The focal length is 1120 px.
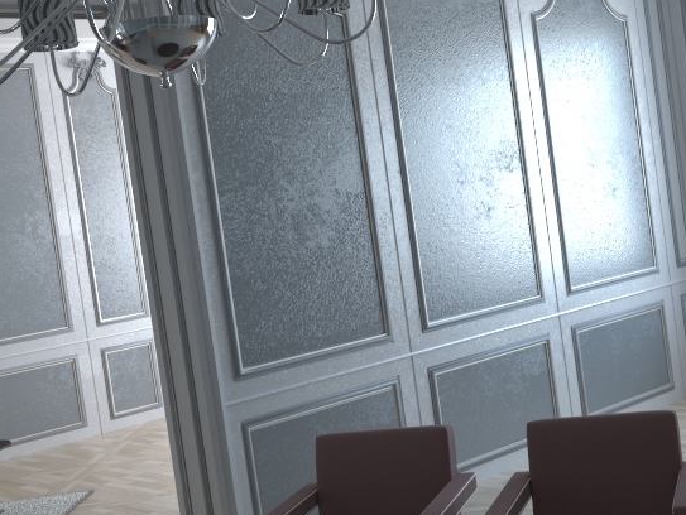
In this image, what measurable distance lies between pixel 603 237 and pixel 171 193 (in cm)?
256

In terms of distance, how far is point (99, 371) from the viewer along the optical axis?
26.2 feet

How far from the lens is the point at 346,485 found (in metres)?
3.56

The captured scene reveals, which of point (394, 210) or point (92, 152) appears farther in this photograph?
point (92, 152)

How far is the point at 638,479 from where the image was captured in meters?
3.21

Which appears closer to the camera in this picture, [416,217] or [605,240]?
[416,217]

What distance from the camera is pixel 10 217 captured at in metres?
7.64

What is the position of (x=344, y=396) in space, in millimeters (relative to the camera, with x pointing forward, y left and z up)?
(4659, -7, -577)

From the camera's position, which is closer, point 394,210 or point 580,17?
point 394,210

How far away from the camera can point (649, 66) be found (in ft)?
20.3

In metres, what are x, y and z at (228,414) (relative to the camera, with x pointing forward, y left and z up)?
(4.30, 0.43, -0.60)

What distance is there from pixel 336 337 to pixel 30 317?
3.66 meters

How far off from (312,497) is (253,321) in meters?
1.00

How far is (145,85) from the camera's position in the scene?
4260 millimetres

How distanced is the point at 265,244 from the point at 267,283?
154 millimetres

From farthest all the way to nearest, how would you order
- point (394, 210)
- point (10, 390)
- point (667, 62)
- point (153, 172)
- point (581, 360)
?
point (10, 390) → point (667, 62) → point (581, 360) → point (394, 210) → point (153, 172)

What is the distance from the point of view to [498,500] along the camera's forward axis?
124 inches

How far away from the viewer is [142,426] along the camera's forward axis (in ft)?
26.4

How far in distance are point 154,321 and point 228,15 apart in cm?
123

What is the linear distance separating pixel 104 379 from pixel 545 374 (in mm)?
3668

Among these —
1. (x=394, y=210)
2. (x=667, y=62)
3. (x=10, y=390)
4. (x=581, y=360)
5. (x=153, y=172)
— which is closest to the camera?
(x=153, y=172)

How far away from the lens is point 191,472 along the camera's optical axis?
14.5ft

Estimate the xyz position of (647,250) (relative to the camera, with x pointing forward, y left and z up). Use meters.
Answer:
(6.08, -1.68, 0.04)
